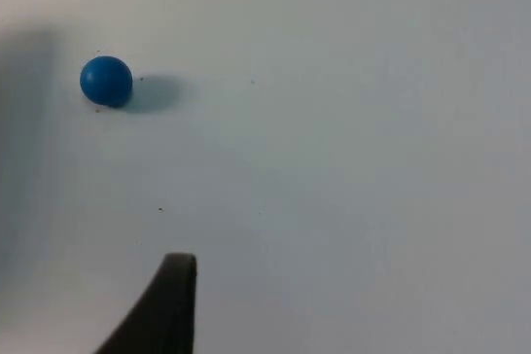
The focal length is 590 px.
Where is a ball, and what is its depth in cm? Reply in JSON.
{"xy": [105, 80], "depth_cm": 48.0}
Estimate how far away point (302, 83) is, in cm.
50.1
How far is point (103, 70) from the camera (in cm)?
48.1
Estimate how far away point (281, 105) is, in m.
0.49
